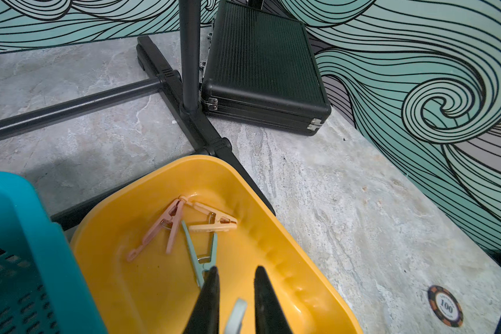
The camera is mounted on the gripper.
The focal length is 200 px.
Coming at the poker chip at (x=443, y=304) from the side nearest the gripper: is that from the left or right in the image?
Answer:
left
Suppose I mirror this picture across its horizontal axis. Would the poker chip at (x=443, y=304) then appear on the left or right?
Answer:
right
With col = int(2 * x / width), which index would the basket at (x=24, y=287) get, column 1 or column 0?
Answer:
column 0
